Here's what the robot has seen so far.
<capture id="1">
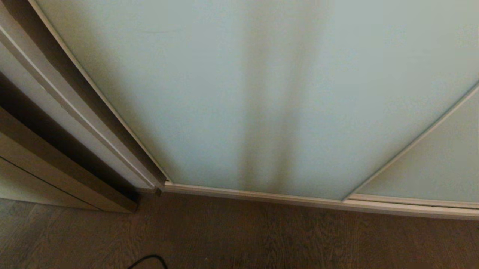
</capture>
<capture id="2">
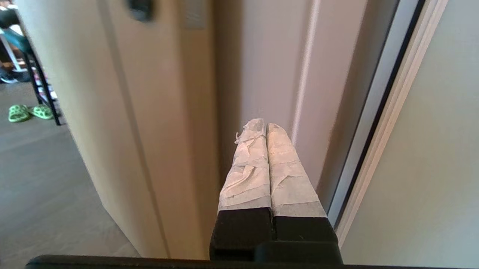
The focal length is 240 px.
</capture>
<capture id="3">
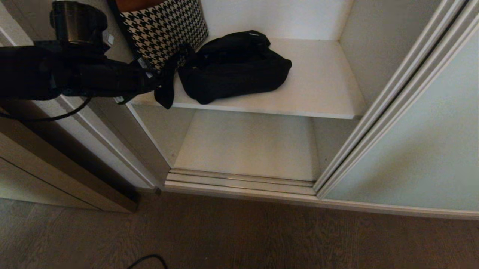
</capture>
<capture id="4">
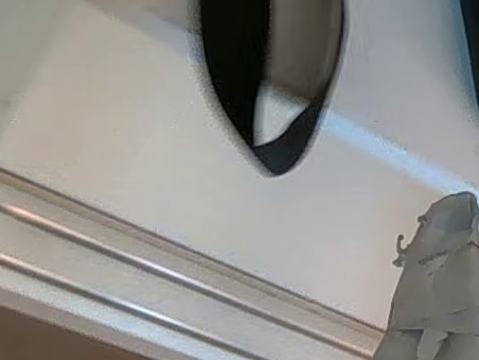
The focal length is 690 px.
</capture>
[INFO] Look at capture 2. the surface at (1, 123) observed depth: 191.7 centimetres
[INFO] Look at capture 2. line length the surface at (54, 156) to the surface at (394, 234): 190.2 centimetres
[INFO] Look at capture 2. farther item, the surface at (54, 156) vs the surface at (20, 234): The surface at (54, 156)
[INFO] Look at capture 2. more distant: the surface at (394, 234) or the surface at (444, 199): The surface at (394, 234)
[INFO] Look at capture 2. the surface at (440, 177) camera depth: 25.9 centimetres
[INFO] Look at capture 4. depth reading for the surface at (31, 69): 66.4 centimetres
